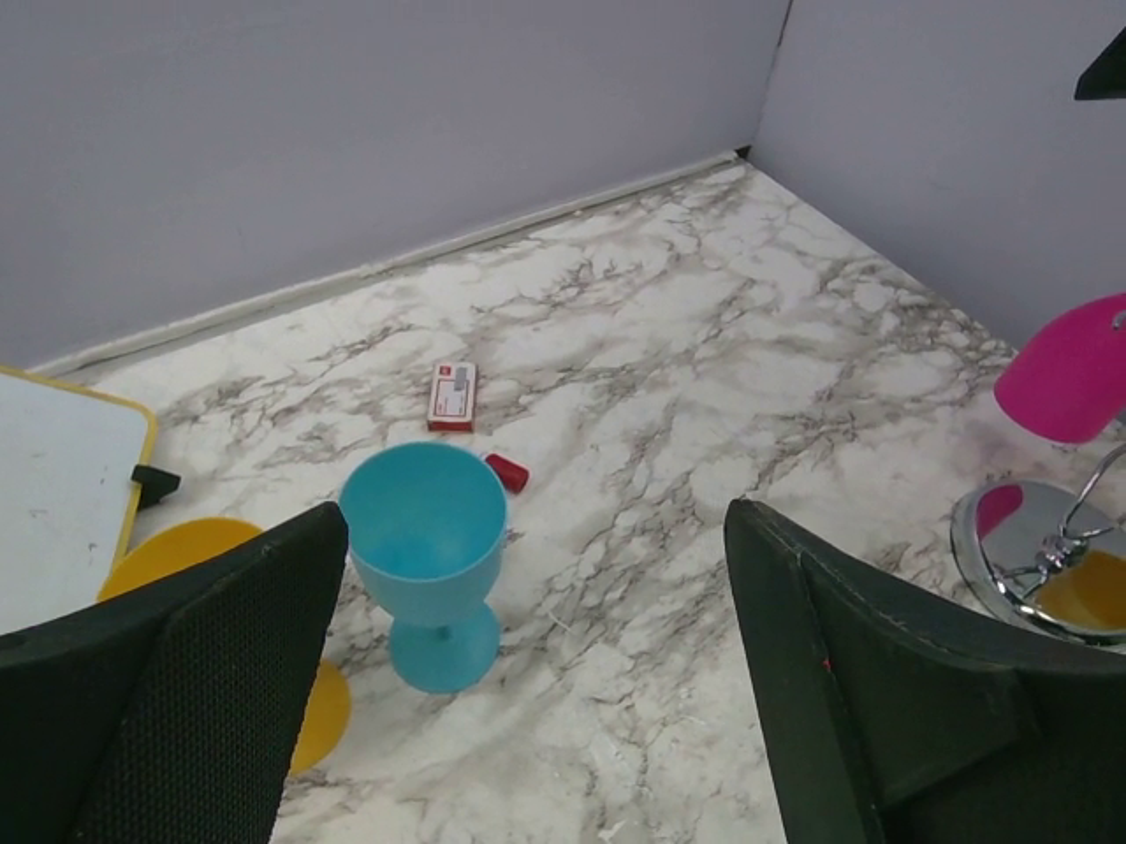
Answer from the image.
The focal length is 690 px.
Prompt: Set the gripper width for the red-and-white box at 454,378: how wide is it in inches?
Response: 1.4 inches

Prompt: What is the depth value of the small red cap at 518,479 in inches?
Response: 21.3 inches

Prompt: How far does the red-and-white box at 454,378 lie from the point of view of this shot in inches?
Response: 23.7 inches

